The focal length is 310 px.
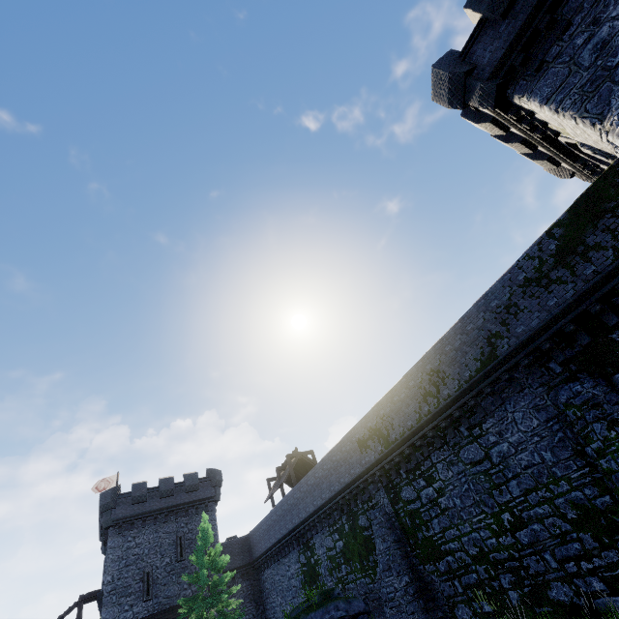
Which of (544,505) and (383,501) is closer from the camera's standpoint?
(544,505)

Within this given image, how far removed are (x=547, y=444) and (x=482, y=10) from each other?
52.0 ft

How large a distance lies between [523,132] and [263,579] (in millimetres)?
42430

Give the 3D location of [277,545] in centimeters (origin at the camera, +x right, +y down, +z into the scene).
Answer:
(-304, 2221, 2906)

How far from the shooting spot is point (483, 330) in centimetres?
1362

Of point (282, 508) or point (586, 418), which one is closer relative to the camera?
point (586, 418)

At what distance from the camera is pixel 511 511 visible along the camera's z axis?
12.6 m

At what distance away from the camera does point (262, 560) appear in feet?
105

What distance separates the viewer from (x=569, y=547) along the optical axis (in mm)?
10938

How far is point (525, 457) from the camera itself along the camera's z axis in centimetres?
1230

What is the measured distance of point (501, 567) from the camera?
503 inches

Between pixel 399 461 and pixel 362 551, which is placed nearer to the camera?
pixel 399 461

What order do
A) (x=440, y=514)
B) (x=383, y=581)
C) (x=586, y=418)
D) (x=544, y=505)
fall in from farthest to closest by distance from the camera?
(x=383, y=581), (x=440, y=514), (x=544, y=505), (x=586, y=418)

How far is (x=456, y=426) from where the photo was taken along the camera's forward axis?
49.0 feet

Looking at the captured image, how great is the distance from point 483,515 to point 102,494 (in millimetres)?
34222

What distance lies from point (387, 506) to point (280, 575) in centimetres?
1843

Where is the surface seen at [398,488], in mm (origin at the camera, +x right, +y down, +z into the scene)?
(5099, 10226, 17641)

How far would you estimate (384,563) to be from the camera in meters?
16.7

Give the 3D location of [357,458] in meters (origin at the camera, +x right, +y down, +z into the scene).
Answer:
(3.11, 9.72, 20.12)

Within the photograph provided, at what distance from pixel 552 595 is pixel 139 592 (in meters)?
32.0

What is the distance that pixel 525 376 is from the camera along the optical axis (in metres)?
12.5

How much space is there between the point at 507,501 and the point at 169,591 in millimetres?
31133

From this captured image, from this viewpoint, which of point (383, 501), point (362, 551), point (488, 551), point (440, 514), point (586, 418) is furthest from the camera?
point (362, 551)
